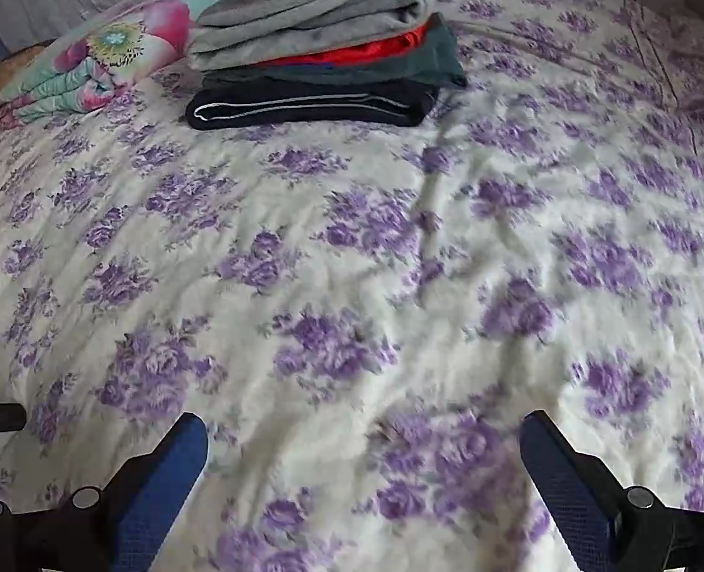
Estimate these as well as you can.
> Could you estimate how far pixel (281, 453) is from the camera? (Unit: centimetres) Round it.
16
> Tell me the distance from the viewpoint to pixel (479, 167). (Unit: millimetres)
288
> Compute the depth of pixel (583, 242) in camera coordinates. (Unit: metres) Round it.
0.24
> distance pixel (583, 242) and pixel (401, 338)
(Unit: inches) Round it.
6
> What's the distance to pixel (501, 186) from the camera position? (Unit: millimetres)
272
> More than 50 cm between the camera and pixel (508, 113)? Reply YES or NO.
NO
